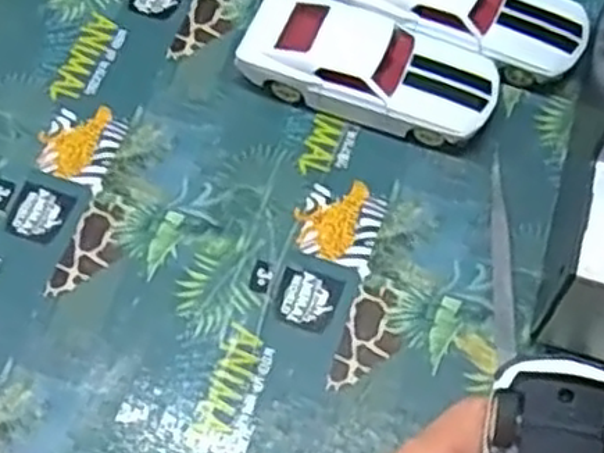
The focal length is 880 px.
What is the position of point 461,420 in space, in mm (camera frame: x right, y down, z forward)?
(60, 73, 333)

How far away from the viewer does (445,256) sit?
42.2 cm

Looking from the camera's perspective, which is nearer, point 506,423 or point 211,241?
point 506,423

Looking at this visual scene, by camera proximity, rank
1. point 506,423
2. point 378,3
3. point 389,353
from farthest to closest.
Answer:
point 378,3
point 389,353
point 506,423

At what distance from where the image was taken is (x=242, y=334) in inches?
16.04

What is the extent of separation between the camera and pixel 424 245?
425mm

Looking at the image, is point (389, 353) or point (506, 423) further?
point (389, 353)

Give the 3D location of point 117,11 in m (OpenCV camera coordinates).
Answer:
(-0.103, -0.120, 0.491)

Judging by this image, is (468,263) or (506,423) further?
(468,263)

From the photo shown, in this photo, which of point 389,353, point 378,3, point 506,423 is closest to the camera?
point 506,423

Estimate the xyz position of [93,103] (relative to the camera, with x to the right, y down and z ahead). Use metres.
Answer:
(-0.111, -0.066, 0.467)

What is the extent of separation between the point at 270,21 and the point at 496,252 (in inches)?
6.41

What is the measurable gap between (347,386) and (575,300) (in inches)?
4.37

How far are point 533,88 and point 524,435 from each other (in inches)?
8.26

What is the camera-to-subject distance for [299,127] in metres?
0.455

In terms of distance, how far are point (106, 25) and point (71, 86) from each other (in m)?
0.043

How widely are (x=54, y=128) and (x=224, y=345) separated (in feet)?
0.492

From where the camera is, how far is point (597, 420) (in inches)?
12.47

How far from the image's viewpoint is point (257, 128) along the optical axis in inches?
17.92

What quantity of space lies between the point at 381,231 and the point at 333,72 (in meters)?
0.082

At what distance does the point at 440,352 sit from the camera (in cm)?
40.1

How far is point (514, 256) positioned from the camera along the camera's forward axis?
1.379 ft

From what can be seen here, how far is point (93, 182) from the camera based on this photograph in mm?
444
